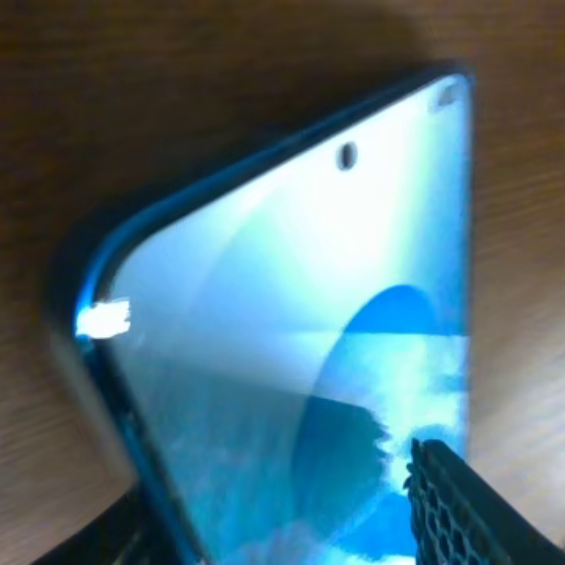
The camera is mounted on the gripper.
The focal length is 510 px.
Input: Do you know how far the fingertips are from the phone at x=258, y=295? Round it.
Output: 4 cm.
